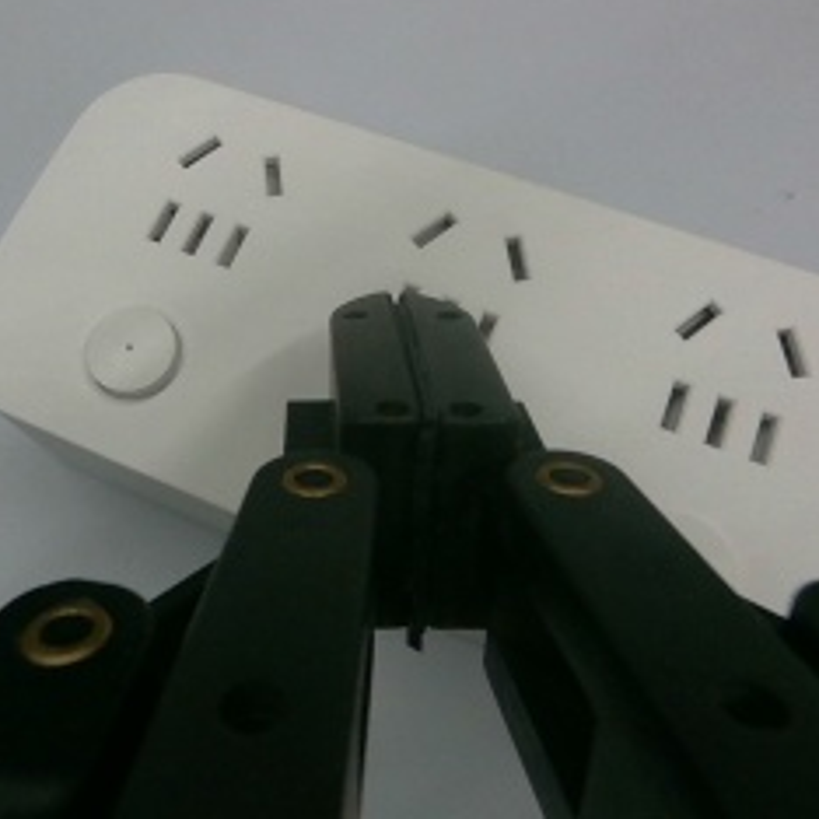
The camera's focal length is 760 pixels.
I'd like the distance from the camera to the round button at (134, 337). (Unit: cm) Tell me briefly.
Close to 11.6 cm.
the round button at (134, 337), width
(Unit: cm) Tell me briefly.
Something like 1.4 cm.
